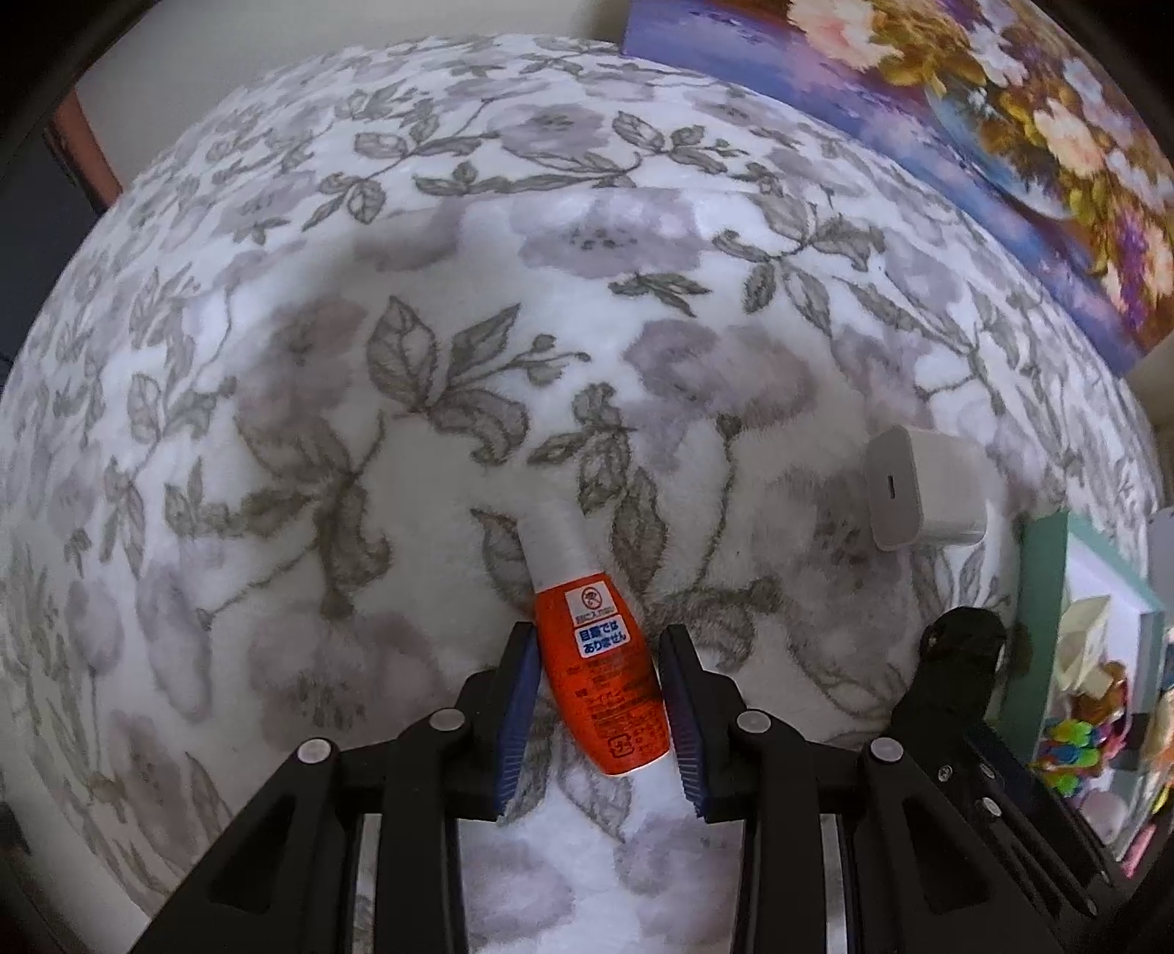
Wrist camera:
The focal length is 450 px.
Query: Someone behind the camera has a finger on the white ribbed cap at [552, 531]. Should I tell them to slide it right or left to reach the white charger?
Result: right
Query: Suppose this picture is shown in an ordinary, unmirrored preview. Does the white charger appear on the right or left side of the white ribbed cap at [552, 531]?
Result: right
